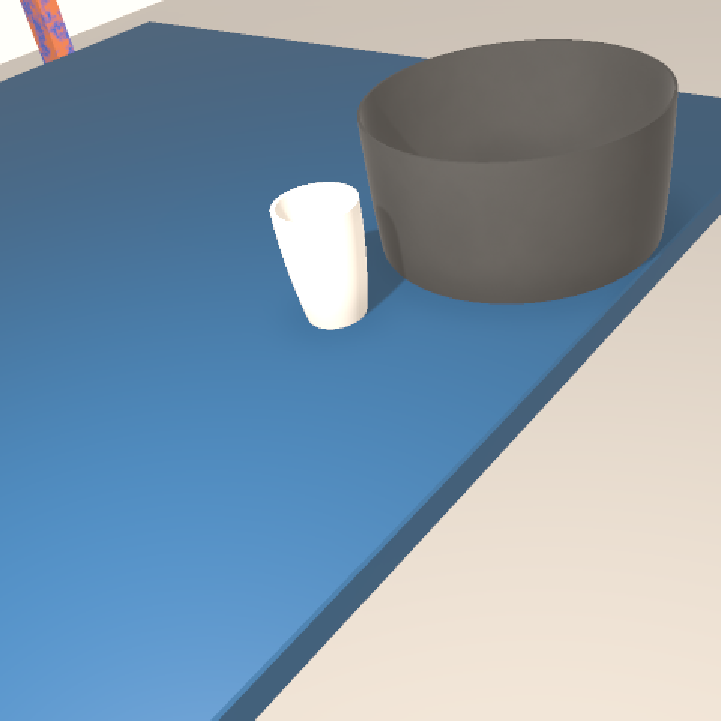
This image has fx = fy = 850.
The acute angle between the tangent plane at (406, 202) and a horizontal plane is 89 deg.
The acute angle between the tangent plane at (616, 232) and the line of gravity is 2 deg.
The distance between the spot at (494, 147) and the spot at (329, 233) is 307 mm.
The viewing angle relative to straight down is 53 deg.
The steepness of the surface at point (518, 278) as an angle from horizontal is 87 deg.
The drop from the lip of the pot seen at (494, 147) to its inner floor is 122 mm.
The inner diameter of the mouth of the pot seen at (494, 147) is 255 mm.
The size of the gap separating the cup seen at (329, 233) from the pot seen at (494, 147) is 31 mm.
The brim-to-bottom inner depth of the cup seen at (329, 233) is 92 mm.
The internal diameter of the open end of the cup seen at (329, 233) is 61 mm.
